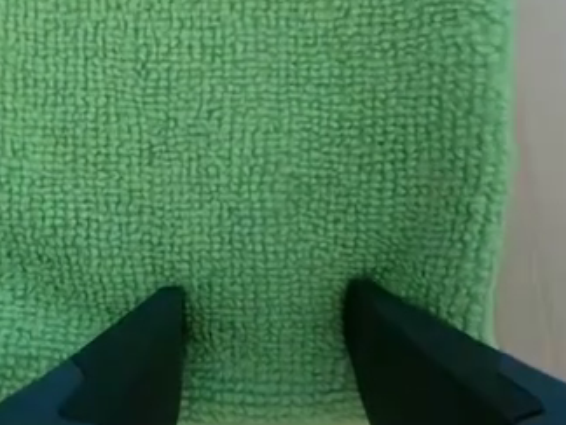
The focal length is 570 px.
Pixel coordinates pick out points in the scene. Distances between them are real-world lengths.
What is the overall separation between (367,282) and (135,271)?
0.139ft

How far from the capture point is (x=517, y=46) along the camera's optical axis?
0.10m

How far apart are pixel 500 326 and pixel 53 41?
0.10 metres

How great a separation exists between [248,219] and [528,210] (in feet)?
0.16

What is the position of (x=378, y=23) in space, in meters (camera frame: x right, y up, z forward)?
(0.016, 0.033, 0.103)

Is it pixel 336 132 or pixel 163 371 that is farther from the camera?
pixel 336 132

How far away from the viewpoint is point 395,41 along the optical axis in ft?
0.34

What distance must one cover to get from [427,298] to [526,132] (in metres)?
0.03

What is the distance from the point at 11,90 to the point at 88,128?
1.6cm

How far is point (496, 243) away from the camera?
101 mm

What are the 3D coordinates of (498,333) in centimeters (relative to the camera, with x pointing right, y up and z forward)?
(3.7, -2.1, 10.5)

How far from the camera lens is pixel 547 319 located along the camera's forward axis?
10.5cm

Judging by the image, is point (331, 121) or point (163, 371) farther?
point (331, 121)

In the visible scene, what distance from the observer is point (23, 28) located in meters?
0.10

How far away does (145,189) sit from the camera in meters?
0.10

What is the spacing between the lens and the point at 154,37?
10.2cm

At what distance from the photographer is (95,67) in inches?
3.95

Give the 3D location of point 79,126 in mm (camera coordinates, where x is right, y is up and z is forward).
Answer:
(-37, 16, 99)

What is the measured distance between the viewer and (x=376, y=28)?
0.10 m

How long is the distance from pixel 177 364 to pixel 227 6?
0.210 ft
